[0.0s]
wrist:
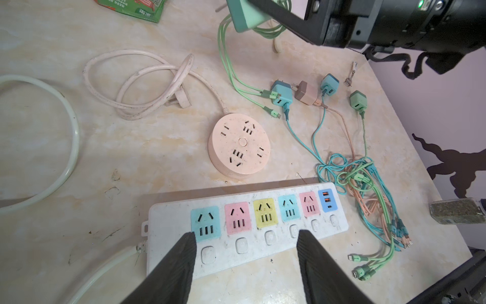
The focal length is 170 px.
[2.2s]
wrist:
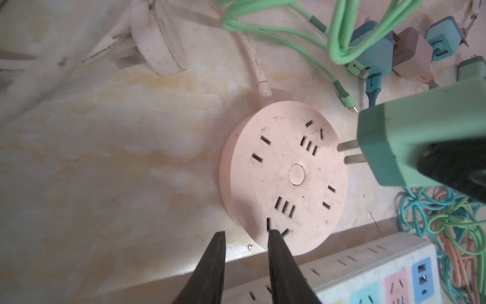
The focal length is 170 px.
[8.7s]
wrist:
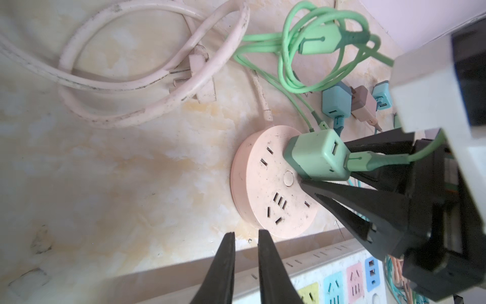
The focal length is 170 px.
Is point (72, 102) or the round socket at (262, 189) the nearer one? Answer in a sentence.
Point (72, 102) is closest.

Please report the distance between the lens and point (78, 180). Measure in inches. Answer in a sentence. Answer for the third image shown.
Point (78, 180) sits about 4.3 inches away.

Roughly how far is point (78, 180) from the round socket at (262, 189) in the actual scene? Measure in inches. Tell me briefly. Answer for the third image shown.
About 5.1 inches apart.

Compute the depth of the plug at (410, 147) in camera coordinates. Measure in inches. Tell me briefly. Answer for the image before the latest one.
Around 3.0 inches.

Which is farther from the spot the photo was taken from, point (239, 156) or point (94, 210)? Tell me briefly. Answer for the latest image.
Point (239, 156), I'd say.

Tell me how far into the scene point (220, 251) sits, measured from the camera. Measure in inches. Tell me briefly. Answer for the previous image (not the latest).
About 3.1 inches from the camera.

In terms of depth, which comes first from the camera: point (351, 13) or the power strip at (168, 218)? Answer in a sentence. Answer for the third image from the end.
I'd say point (351, 13).

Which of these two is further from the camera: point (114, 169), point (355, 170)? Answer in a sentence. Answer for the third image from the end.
Point (355, 170) is deeper.

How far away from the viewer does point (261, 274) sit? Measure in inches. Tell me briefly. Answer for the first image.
Close to 9.3 inches.

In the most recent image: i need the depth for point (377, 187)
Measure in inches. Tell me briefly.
6.7 inches.

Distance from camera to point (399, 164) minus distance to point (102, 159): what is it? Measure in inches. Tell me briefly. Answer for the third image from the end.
10.9 inches farther.

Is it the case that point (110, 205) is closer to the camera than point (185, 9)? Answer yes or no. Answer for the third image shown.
yes

